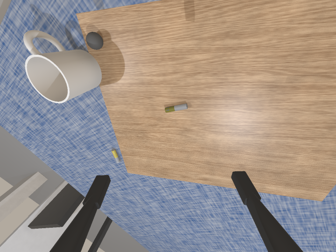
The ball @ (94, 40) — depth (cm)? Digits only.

23.4

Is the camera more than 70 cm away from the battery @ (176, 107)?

no

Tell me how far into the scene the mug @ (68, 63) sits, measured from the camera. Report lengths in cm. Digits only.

22.4

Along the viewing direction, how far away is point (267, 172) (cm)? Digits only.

32.0

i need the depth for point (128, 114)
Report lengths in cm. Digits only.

32.5

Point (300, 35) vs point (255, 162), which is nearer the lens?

point (300, 35)

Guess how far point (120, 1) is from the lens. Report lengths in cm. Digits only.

21.9

